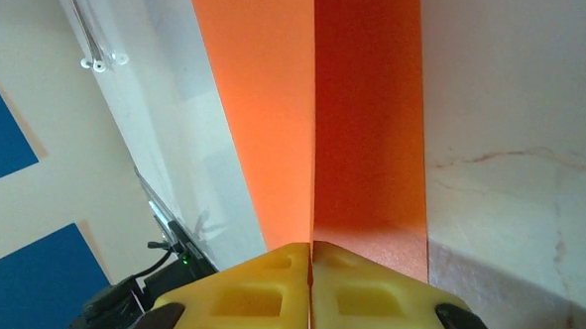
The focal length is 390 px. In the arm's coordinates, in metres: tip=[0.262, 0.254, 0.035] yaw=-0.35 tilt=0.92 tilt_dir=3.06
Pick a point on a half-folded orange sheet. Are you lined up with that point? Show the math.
Half-folded orange sheet: at (258, 33)
Where the gripper would land if lowered vertically: (335, 243)
Error right in the picture ≈ -0.042 m
Error up in the picture ≈ 0.039 m
Picture right, in the arm's axes = (cos(yaw), sin(yaw)) = (cos(-0.35), sin(-0.35)) = (0.939, -0.343)
Picture up, in the arm's axes = (-sin(yaw), cos(yaw)) = (0.343, 0.939)
Move = error right · picture right + error up · picture up = -0.042 · (0.939, -0.343) + 0.039 · (0.343, 0.939) = (-0.026, 0.051) m
Target = tip + move = (0.262, 0.254) + (-0.026, 0.051) = (0.236, 0.305) m
Length of the move = √((-0.026)² + 0.051²) = 0.057 m
Lined up (within 0.02 m)? 0.057 ≥ 0.02, so no
